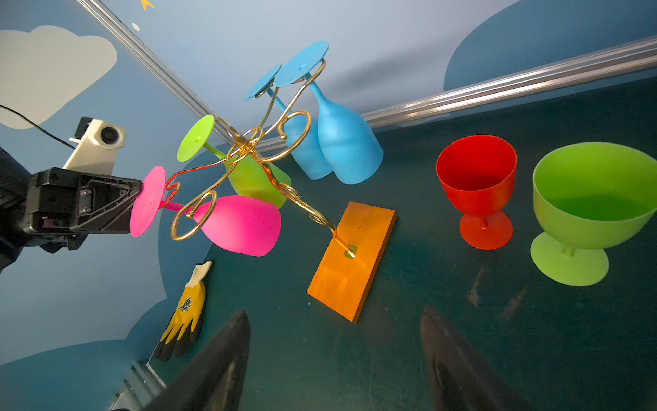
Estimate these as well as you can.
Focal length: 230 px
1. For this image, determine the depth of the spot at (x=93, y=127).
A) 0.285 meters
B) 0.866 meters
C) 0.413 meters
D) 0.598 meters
A
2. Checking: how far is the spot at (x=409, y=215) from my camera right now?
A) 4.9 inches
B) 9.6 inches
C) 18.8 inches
C
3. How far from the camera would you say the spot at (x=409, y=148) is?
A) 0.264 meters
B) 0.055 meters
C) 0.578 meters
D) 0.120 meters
C
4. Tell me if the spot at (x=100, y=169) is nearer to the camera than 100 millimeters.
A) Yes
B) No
B
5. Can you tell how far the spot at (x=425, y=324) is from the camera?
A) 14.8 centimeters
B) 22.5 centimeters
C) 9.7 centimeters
C
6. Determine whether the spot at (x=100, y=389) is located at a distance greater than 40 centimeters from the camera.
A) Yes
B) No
A
